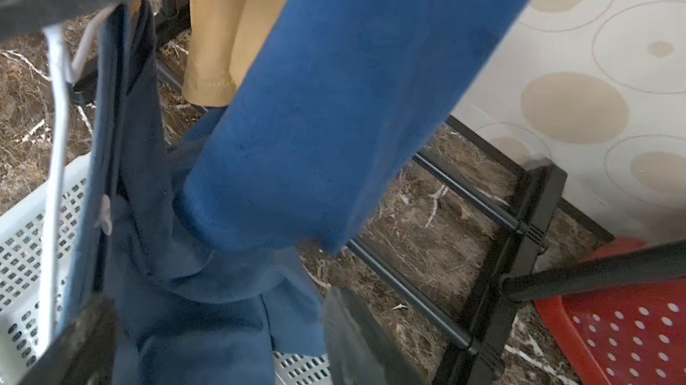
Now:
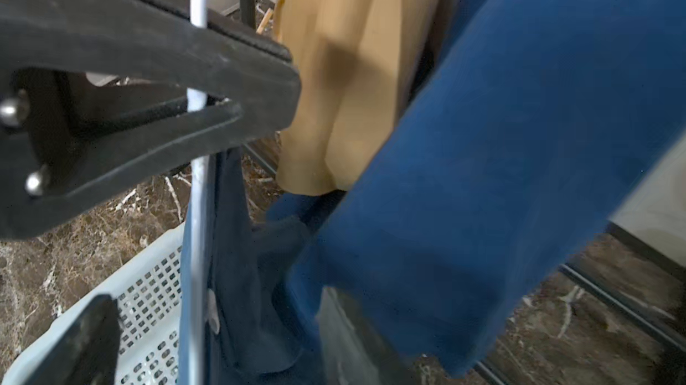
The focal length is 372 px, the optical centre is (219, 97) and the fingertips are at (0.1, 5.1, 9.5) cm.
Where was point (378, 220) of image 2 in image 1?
[263, 107]
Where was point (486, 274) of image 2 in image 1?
[356, 155]
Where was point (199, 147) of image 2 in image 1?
[40, 11]
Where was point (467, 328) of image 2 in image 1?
[340, 206]
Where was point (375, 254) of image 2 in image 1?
[260, 143]
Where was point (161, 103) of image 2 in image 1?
out of view
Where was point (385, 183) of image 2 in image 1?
[270, 66]
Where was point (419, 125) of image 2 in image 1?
[302, 1]
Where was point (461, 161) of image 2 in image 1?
[337, 38]
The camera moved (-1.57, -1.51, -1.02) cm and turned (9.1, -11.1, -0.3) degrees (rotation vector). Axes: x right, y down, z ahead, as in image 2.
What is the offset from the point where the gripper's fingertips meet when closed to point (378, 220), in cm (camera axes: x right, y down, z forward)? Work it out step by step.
In image 1: (263, 107)
Lens distortion: small, but non-square pixels can throw off triangulation
Depth ≈ 13.6 cm
Right of the camera ≈ 5.8 cm
Down from the camera ≈ 4.2 cm
Offset = (right, down, depth) - fingertips = (5.8, 4.2, 13.6) - (0.1, 5.1, 9.5) = (5.7, -0.9, 4.1) cm
Between the fingers? no
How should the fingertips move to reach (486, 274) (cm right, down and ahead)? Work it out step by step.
In image 1: (356, 155)
Lens distortion: small, but non-square pixels can throw off triangulation
Depth ≈ 12.3 cm
Right of the camera ≈ 8.8 cm
Down from the camera ≈ 5.5 cm
Offset = (right, down, depth) - fingertips = (8.8, 5.5, 12.3) - (0.1, 5.1, 9.5) = (8.7, 0.4, 2.8) cm
Between the fingers? no
